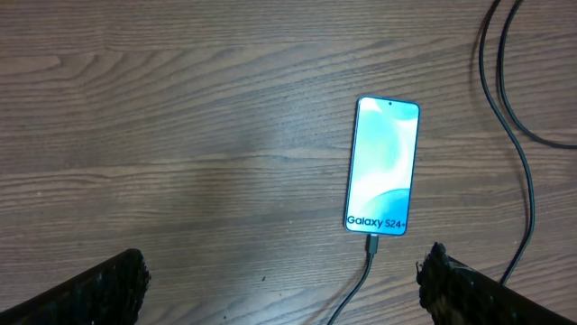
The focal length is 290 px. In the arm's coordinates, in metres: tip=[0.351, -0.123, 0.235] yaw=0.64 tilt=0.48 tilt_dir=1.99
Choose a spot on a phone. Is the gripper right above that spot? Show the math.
Phone: at (388, 116)
Spot straight below the gripper: (264, 195)
Offset right in the image: about 0.142 m
Offset up in the image: about 0.091 m
Image right, in the arm's axes = (cos(yaw), sin(yaw)) = (cos(0.64), sin(0.64)) = (0.802, 0.597)
Image up, in the arm's axes = (-sin(yaw), cos(yaw)) = (-0.597, 0.802)
Move = offset right * image right + offset up * image up = 0.142 * (0.802, 0.597) + 0.091 * (-0.597, 0.802) = (0.060, 0.158) m
New position = tip + move = (0.351, -0.123) + (0.060, 0.158) = (0.411, 0.035) m
Length of the move = sqrt(0.060^2 + 0.158^2) = 0.169 m
Lined up (within 0.02 m)? 0.169 >= 0.02, so no
